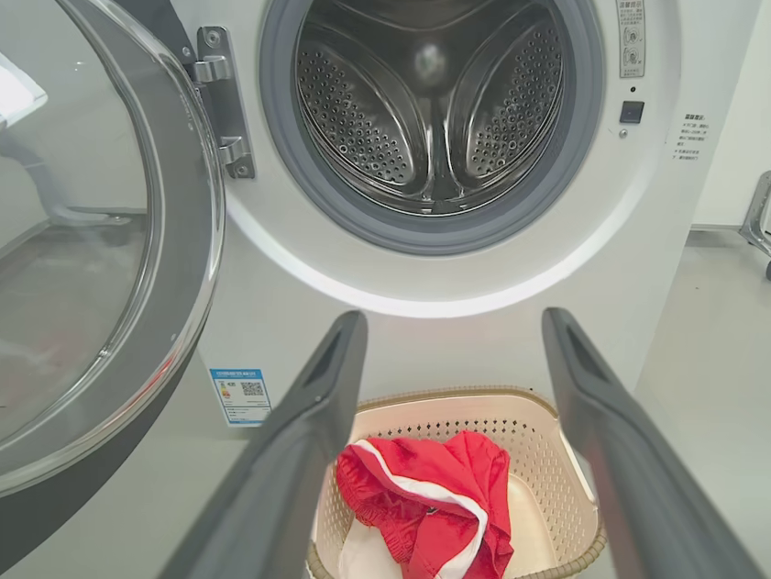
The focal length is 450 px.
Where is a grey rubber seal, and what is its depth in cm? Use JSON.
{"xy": [415, 235], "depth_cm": 48.3}
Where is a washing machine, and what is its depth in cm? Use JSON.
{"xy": [240, 129], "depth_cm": 41.3}
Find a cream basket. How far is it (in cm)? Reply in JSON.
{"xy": [558, 533], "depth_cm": 46.0}
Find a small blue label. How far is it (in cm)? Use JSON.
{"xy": [240, 386], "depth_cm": 54.9}
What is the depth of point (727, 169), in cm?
106.2
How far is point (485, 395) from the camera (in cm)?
50.9
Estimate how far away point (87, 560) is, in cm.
45.6
